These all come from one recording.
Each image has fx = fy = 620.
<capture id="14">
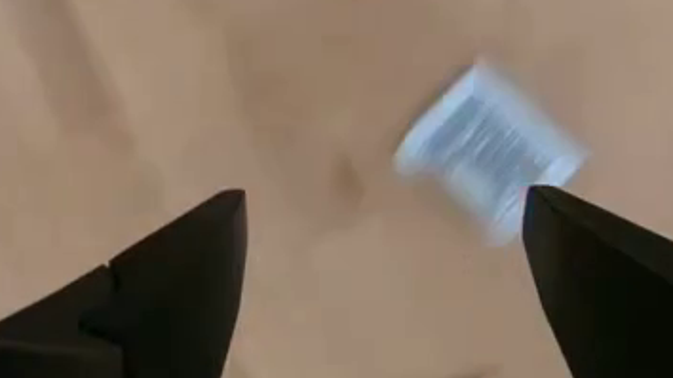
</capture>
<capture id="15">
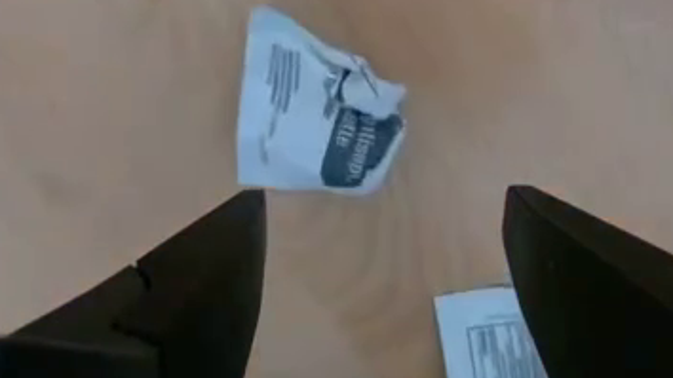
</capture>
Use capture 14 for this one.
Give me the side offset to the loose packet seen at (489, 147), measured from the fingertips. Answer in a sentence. I'd say 5 cm right.
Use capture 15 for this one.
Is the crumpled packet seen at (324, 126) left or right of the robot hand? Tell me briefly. Left, no doubt.
